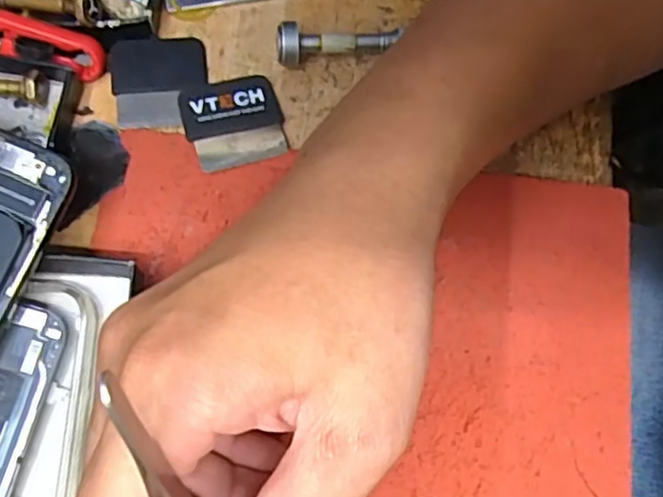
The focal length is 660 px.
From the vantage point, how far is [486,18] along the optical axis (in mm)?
209

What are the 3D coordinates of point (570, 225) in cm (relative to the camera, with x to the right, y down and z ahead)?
(9.1, -0.9, 25.9)

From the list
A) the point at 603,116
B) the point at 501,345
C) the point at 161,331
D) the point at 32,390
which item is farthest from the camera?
the point at 603,116

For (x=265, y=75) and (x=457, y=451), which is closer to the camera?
(x=457, y=451)

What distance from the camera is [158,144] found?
0.868ft

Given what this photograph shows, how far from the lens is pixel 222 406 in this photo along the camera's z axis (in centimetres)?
15.2

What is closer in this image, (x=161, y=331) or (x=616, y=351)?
(x=161, y=331)

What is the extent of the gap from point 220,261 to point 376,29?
6.39 inches

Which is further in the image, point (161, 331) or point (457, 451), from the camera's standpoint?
point (457, 451)

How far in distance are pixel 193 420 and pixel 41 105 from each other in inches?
6.96

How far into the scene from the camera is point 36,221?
21.9 centimetres

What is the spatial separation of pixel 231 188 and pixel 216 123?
29 mm

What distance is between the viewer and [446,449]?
23.2 cm

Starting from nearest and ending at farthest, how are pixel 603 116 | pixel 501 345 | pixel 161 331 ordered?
pixel 161 331 → pixel 501 345 → pixel 603 116

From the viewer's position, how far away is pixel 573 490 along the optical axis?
9.04 inches

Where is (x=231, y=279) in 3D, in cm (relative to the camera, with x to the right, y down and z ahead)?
(-2.5, 0.8, 16.6)

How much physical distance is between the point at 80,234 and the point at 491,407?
6.65 inches

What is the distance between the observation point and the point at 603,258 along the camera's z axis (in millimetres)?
257

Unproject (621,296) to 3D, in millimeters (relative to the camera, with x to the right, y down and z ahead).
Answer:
(107, 18, 253)

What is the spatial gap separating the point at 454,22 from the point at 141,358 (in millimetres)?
142

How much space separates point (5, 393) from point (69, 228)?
7.1 cm

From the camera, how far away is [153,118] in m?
0.271

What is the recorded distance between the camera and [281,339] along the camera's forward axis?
0.158m
